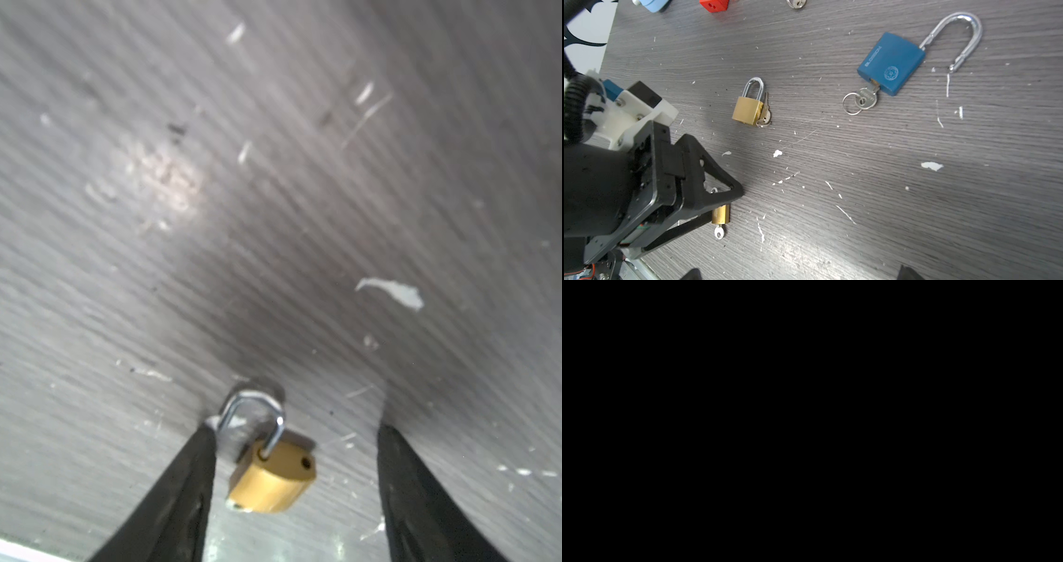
Would the gripper have to move left or right to meet the key at pixel column 718, row 233?
It's left for the key at pixel column 718, row 233.
Determine the left-right offset of the larger brass padlock at pixel column 748, row 110 from the fingertips. Measure in centimeters.
I'd say 5.8 cm to the left.
How far sideways, vertically and forward or back is the blue padlock at pixel column 891, row 61 from the tool tip in centimeters?
Should be 7.1 cm to the right, 8.1 cm up and 11.2 cm forward.
How far is the key at pixel column 718, row 233 beyond where the jaws currently end, along the gripper axis in centimeters?
That'd be 11.5 cm.
Should the arm shift up or down, in the image from its camera, to be aimed at the larger brass padlock at pixel column 748, row 110?
Up, in the camera frame.
